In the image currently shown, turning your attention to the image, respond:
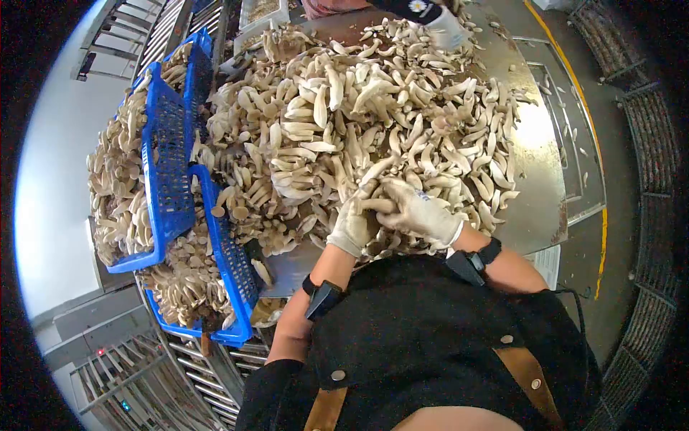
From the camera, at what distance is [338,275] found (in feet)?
1.203

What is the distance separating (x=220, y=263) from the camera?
44.5 centimetres

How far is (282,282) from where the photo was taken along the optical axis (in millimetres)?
634

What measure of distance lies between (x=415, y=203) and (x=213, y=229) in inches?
17.26

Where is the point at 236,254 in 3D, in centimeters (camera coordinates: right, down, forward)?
(-32.4, 9.0, 55.7)

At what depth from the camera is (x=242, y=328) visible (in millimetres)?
460

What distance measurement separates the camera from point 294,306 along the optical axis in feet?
1.096

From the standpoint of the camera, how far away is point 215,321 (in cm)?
60.0

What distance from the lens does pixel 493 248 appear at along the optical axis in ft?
0.969

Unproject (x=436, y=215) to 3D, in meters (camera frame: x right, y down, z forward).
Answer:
(0.132, -0.011, 0.326)

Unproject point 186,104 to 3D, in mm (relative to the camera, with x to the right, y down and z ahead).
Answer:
(-500, -358, 454)

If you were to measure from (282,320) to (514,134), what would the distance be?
0.696 metres

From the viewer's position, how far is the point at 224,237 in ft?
1.636

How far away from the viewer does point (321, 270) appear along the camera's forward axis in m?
0.371

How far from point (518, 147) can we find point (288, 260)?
2.441 feet
